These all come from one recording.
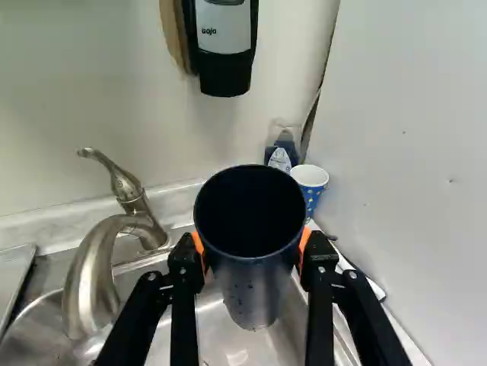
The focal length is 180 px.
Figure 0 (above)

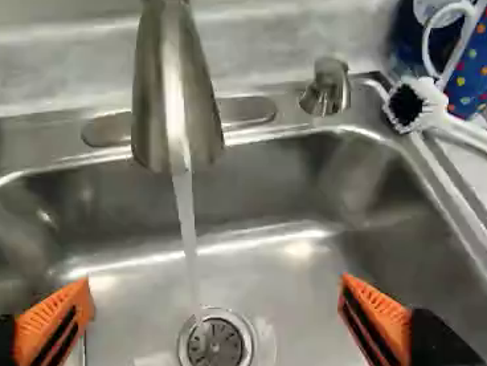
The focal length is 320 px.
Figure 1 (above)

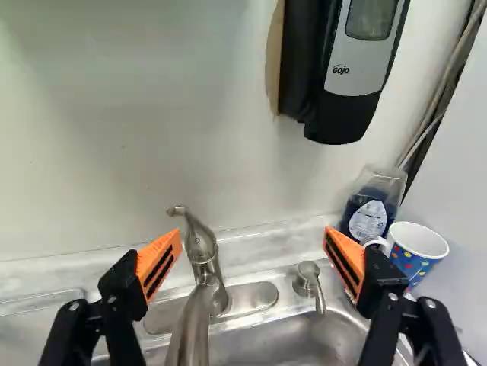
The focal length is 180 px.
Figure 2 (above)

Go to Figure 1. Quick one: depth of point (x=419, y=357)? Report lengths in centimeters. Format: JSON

{"result_cm": 11.8}

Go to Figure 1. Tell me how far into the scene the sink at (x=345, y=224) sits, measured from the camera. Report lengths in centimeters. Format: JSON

{"result_cm": 53.1}

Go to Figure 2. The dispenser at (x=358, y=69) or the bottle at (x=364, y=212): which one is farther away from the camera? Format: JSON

{"result": "bottle"}

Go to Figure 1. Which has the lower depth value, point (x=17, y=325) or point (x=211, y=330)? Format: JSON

{"result": "point (x=17, y=325)"}

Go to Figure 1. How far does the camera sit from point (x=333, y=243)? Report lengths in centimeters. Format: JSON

{"result_cm": 54.4}

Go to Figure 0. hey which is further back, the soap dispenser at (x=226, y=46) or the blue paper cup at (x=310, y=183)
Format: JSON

{"result": "blue paper cup"}

